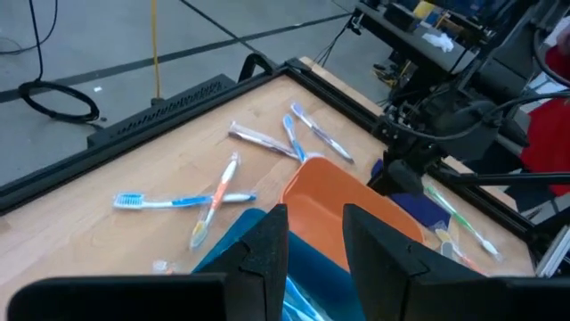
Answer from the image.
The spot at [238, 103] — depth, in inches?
22.9in

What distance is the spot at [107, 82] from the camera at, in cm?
168.3cm

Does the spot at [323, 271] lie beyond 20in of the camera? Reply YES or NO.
NO

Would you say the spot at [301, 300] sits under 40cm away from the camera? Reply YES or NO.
YES

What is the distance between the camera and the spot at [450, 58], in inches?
42.0in

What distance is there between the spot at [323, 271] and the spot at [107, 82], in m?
1.840m

